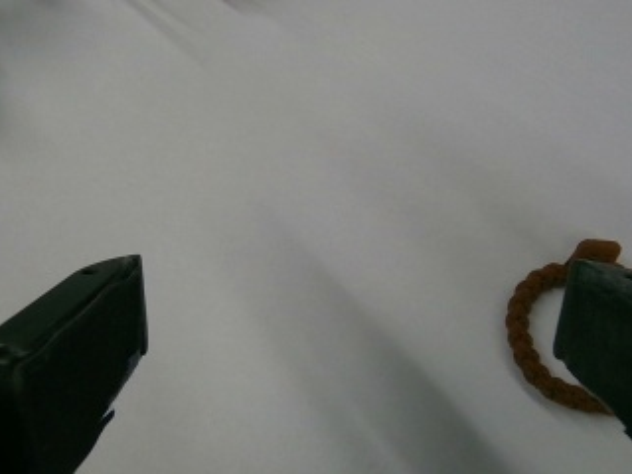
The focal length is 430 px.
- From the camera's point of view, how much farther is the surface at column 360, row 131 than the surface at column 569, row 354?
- 4.5 inches.
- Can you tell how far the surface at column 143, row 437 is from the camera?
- 6.4 inches.
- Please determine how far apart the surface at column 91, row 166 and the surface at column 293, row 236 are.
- 4.9 inches.
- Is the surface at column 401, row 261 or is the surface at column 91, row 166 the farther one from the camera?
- The surface at column 91, row 166.
